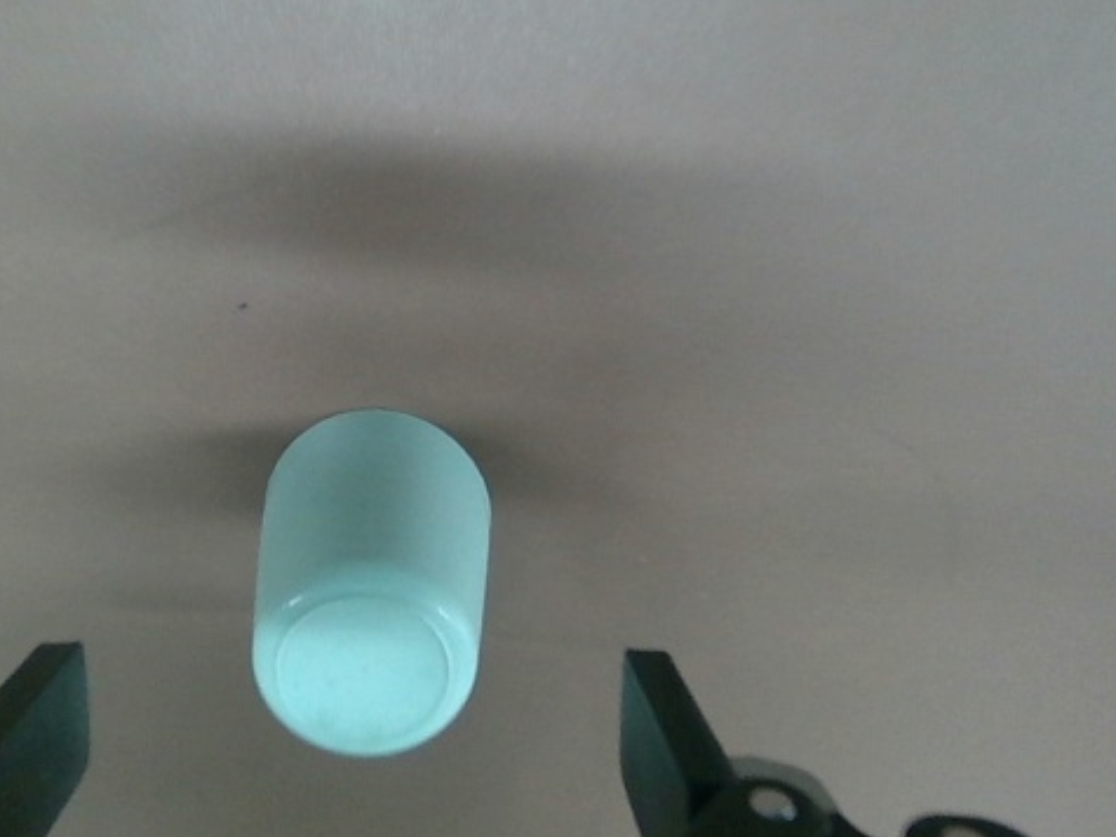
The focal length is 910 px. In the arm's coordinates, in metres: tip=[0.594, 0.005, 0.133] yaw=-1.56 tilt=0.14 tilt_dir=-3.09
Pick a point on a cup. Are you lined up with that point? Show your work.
Cup: at (374, 574)
Going straight down, the gripper lands at: (381, 451)
Gap right in the picture ≈ 0.000 m
Gap up in the picture ≈ -0.011 m
Picture right, in the arm's axes = (cos(yaw), sin(yaw)) = (cos(-1.56), sin(-1.56)) = (0.011, -1.000)
Picture up, in the arm's axes = (-sin(yaw), cos(yaw)) = (1.000, 0.011)
Move = gap right × picture right + gap up × picture up = 0.000 × (0.011, -1.000) + (-0.011) × (1.000, 0.011) = (-0.011, 0.000) m
Target = tip + move = (0.594, 0.005) + (-0.011, 0.000) = (0.583, 0.005) m
Length of the move = √((-0.011)² + 0.000²) = 0.011 m
Lined up (within 0.02 m)? 0.011 < 0.02, so yes
